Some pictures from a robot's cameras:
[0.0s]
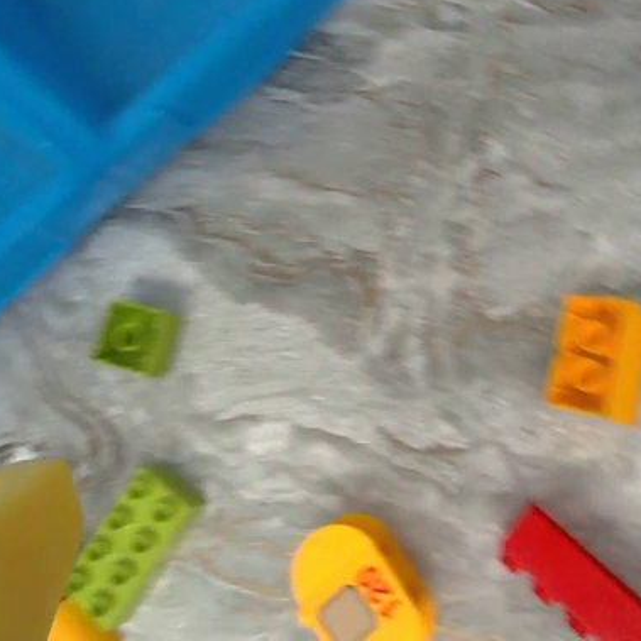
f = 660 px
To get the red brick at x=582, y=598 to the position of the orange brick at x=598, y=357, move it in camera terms 1.4 centimeters to the right, 8.4 centimeters up and 2.7 centimeters forward.
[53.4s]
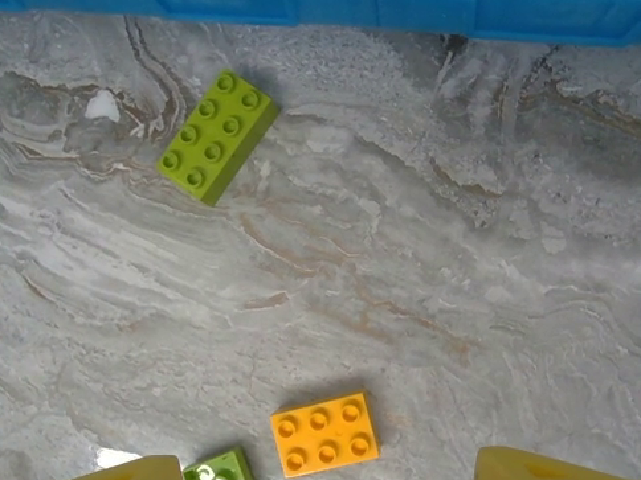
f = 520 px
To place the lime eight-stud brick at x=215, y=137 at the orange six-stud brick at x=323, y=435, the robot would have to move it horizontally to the right in the image.
